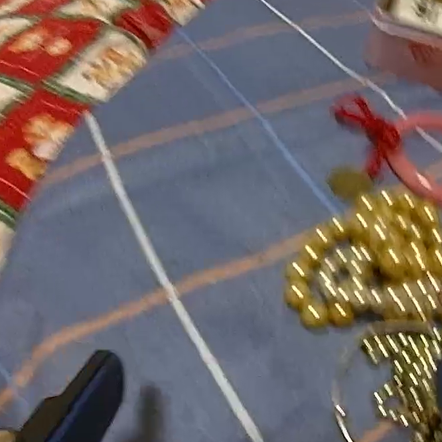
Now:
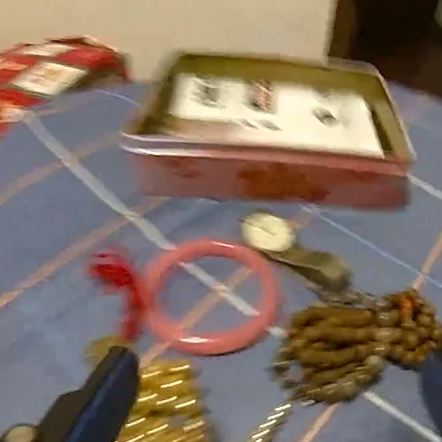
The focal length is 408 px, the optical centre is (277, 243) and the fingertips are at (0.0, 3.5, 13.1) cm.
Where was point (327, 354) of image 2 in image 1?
out of view
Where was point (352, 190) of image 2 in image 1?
out of view
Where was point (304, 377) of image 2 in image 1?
out of view
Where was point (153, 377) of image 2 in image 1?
[409, 206]
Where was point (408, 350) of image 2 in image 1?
out of view
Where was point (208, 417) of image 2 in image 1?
out of view
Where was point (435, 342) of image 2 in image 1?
out of view
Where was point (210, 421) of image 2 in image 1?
out of view
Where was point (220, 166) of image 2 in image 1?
out of view
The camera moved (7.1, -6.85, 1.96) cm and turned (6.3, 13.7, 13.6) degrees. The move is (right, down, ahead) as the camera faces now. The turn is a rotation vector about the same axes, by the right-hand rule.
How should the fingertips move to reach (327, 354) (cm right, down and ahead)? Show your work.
In image 1: out of view, so can't triangulate
Depth by eye ≈ 19.1 cm
Right of the camera ≈ 2.5 cm
Down from the camera ≈ 5.4 cm
Offset = (right, down, depth) − fingertips = (2.5, 5.4, 19.1) − (0.0, 3.5, 13.1) = (2.5, 1.9, 6.0) cm
Would the fingertips close on that exact spot? no
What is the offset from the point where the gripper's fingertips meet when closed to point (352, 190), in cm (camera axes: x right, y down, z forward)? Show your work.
In image 1: out of view, so can't triangulate
Depth by eye ≈ 27.7 cm
Right of the camera = (x − centre x) × depth / focal length = (352 − 277) × 27.7 / 408 = 5.1 cm
Down from the camera = (y − centre y) × depth / focal length = (190 − 243) × 27.7 / 408 = -3.6 cm
Offset = (right, down, depth) − fingertips = (5.1, -3.6, 27.7) − (0.0, 3.5, 13.1) = (5.1, -7.1, 14.6) cm
Would the fingertips close on that exact spot? no
